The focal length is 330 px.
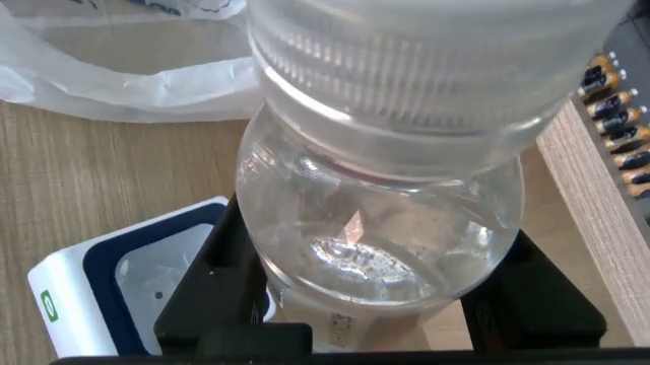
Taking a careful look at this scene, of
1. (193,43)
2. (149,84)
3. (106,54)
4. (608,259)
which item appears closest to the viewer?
(608,259)

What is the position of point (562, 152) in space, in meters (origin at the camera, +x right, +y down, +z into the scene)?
(0.146, -0.017, 0.199)

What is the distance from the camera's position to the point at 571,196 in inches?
7.79

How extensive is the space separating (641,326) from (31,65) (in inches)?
14.01

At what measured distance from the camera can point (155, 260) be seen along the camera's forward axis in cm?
19.4

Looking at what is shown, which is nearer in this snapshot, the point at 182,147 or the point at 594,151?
the point at 594,151

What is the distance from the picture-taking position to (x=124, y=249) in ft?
0.611

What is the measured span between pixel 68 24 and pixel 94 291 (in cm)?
23.1

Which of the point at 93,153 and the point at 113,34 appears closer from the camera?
the point at 93,153

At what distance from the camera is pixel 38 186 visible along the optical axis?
0.715 ft

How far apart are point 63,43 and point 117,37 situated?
0.045 meters

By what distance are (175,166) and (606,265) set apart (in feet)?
1.041

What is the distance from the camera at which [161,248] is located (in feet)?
0.649

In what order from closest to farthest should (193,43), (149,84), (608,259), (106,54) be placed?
(608,259) → (149,84) → (106,54) → (193,43)

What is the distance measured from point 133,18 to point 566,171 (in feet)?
1.243

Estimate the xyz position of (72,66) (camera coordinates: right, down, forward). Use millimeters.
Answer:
(-146, -67, 191)

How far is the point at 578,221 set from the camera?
0.642 feet

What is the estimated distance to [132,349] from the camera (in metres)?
0.173

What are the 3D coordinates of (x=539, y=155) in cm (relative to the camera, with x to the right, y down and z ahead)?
(14.0, -1.6, 21.1)

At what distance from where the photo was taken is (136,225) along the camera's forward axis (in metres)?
0.194

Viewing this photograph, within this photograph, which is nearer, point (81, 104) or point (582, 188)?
point (582, 188)

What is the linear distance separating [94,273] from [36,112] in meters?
0.140

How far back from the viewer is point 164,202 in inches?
10.71
